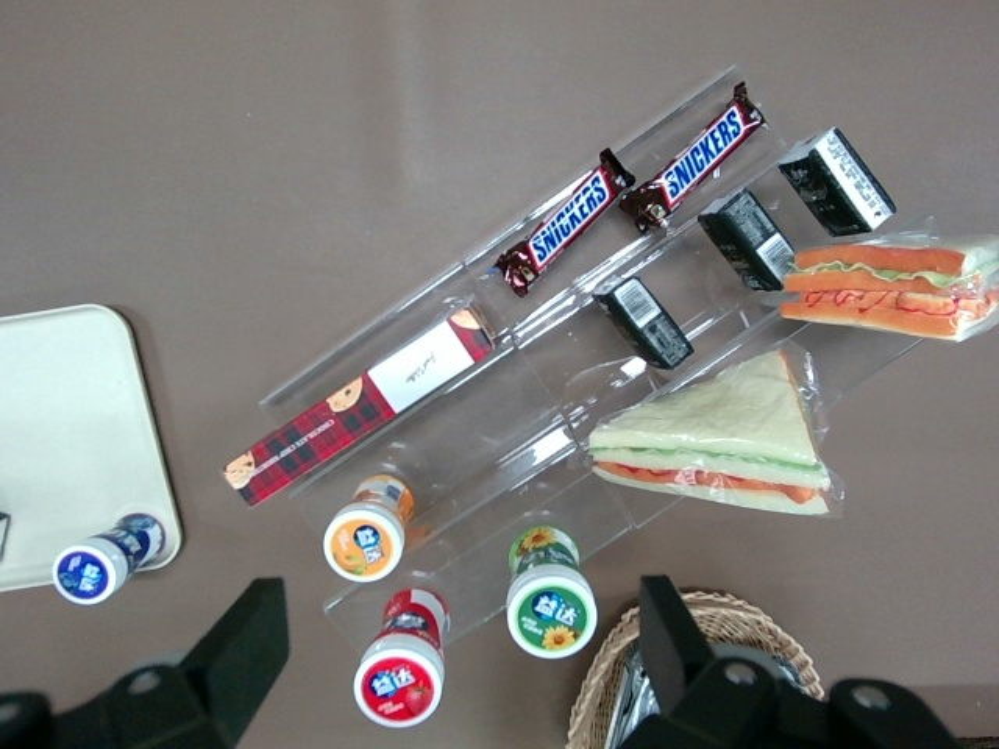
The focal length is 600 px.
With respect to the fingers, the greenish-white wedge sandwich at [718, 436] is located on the right.
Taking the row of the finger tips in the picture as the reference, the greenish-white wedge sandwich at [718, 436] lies above it.
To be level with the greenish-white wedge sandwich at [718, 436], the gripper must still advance 203 mm.
